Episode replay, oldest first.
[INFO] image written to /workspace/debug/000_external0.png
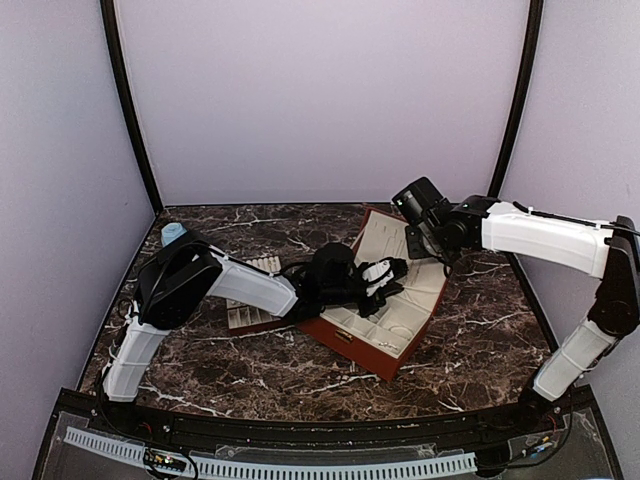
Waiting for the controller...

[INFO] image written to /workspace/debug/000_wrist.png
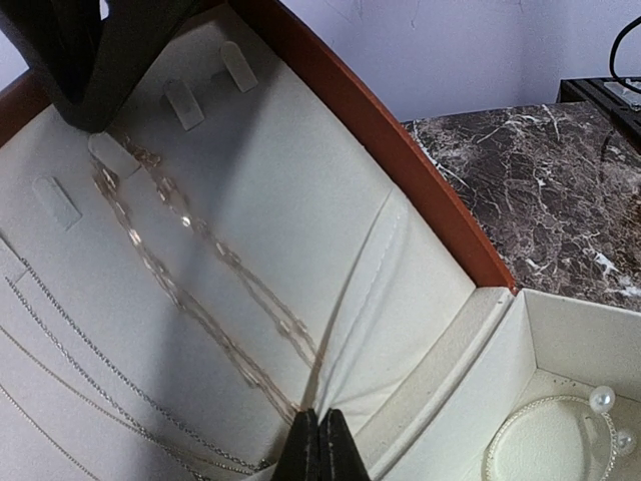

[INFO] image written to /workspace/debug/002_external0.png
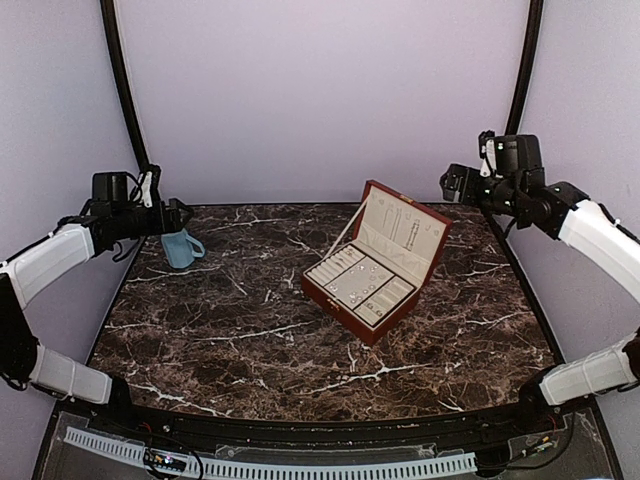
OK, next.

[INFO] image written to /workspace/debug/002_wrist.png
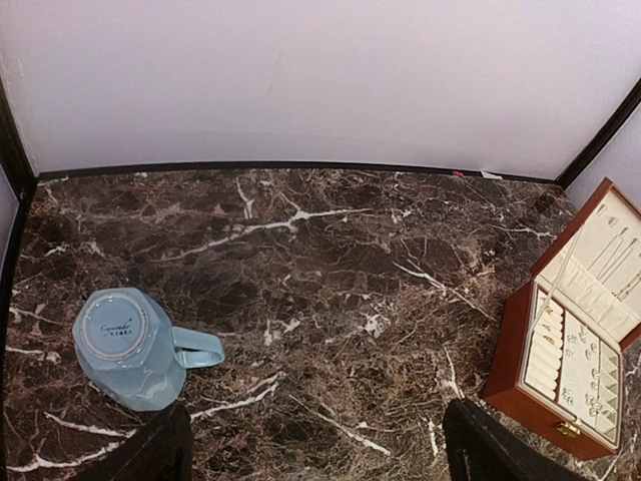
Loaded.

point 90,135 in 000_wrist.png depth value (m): 0.088
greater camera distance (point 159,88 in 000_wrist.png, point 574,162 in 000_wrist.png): point 574,162 in 000_wrist.png
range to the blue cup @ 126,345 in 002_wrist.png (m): 0.188
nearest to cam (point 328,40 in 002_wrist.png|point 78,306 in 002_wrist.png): point 78,306 in 002_wrist.png
